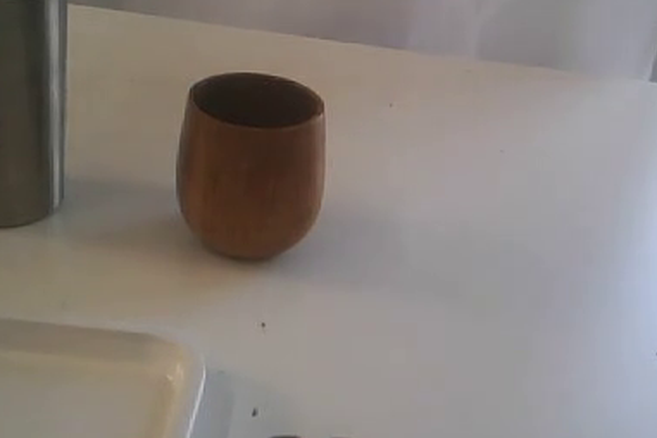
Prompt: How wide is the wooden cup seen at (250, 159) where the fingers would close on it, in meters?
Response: 0.071 meters

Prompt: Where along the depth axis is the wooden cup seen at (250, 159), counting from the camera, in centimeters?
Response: 39.4 centimeters

